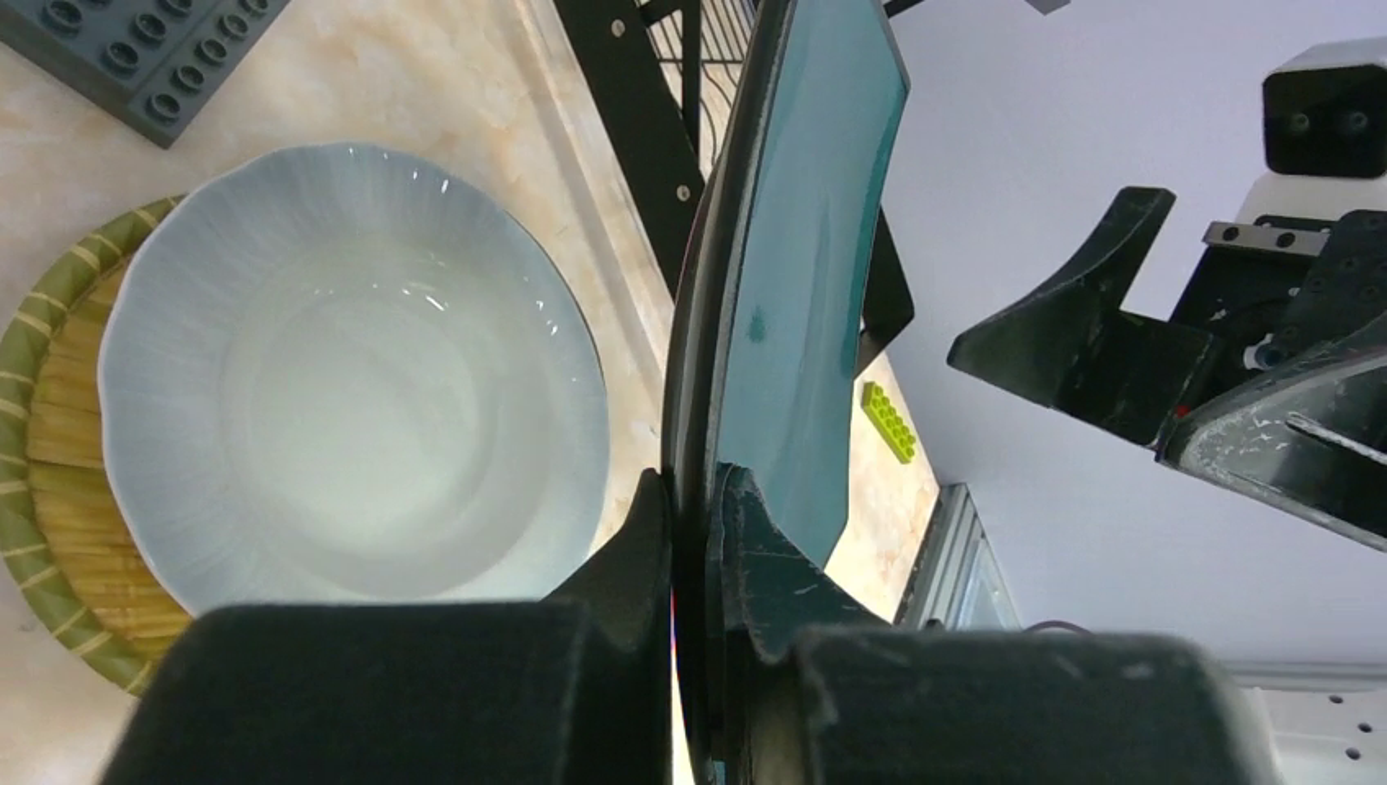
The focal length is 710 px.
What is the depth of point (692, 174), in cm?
39.3
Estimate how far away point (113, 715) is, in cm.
21.0
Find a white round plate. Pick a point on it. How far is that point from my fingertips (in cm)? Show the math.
Where the fingertips would meet: pixel (705, 484), depth: about 14.9 cm
White round plate: pixel (354, 393), depth: about 25.5 cm
Forward = object depth - fingertip depth = 25.5 - 14.9 = 10.6 cm
Right of the fingertips: about -12.7 cm
Down from the fingertips: about -1.9 cm
Distance = sqrt(forward^2 + right^2 + down^2) = sqrt(10.6^2 + (-12.7)^2 + (-1.9)^2) = 16.7 cm
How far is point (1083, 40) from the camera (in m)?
0.61
